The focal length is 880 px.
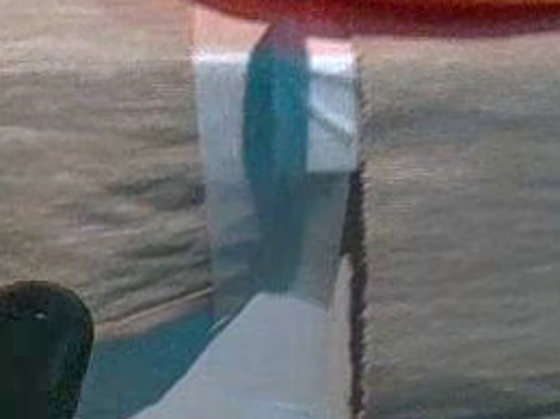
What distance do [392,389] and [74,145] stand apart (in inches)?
5.28

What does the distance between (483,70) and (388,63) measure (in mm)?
26

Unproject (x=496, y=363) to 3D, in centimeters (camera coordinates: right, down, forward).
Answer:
(7.4, 5.3, 29.8)

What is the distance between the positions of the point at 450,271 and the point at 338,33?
3.16 inches

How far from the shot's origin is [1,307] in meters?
0.095

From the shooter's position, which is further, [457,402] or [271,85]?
[457,402]

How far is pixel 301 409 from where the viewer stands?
1.117 feet

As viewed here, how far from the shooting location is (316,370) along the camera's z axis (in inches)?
12.95

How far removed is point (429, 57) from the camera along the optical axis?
0.249 metres

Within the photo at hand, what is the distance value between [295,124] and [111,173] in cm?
5.4

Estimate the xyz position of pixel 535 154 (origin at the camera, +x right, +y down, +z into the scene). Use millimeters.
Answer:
(74, -16, 257)

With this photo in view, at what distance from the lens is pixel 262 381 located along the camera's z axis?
1.089 feet

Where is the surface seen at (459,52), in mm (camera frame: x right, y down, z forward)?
(50, -43, 250)

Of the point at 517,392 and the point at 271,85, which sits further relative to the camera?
the point at 517,392

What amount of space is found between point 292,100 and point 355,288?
7.0cm

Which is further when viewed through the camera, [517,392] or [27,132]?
[517,392]

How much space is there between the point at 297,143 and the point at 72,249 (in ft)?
0.244

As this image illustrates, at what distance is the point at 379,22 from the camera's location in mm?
259

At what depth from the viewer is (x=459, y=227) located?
26.7cm

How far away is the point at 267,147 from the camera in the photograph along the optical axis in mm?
257

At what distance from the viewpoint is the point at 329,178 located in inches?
10.37
